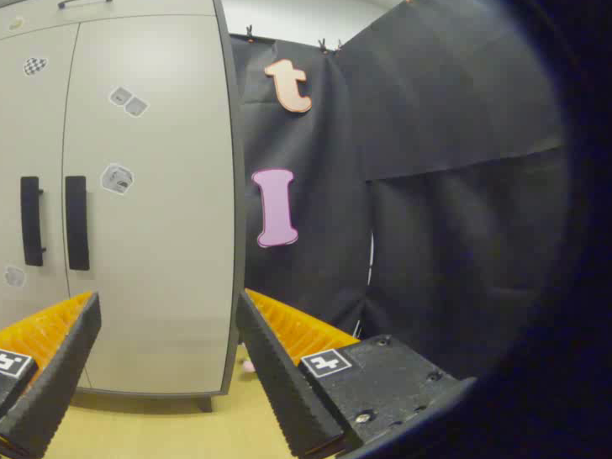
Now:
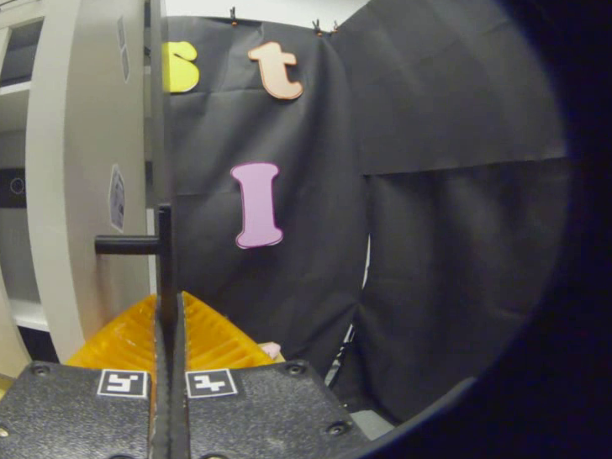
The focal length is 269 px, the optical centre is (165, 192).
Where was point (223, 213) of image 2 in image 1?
[243, 215]
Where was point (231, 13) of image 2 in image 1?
[248, 30]
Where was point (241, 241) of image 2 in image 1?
[262, 241]
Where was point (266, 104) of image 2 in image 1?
[280, 116]
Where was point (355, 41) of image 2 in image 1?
[357, 59]
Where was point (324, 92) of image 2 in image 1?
[330, 106]
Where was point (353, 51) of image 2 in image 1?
[355, 69]
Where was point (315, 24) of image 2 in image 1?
[321, 43]
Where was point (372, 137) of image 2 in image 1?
[373, 146]
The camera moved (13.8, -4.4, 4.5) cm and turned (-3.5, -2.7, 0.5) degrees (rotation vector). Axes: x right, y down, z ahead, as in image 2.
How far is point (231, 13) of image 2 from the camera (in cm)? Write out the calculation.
Match in image 1: (248, 30)
Lens distortion: too large to triangulate
Depth ≈ 88.6 cm
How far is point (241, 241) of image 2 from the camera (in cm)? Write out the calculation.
Match in image 1: (262, 241)
Lens distortion: too large to triangulate
Depth ≈ 87.5 cm
